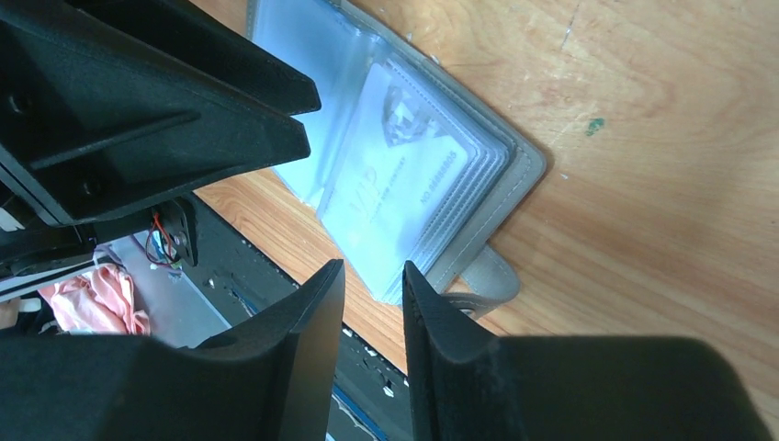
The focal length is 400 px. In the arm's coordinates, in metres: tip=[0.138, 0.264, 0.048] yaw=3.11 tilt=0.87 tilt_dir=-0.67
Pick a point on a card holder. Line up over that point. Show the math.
Card holder: at (401, 128)
Going straight down, the gripper lands at: (407, 251)
Offset right in the image ≈ -0.003 m
Offset up in the image ≈ 0.050 m
Image right, in the arm's axes = (cos(yaw), sin(yaw)) = (cos(3.11), sin(3.11)) = (-1.000, 0.032)
Image up, in the arm's axes = (-sin(yaw), cos(yaw)) = (-0.032, -1.000)
Move = offset right · image right + offset up · image up = -0.003 · (-1.000, 0.032) + 0.050 · (-0.032, -1.000) = (0.001, -0.050) m
Target = tip + move = (0.138, 0.264) + (0.001, -0.050) = (0.139, 0.214) m
Length of the move = √(0.001² + (-0.050)²) = 0.050 m
Lined up before moving (within 0.02 m)? 0.050 ≥ 0.02, so no
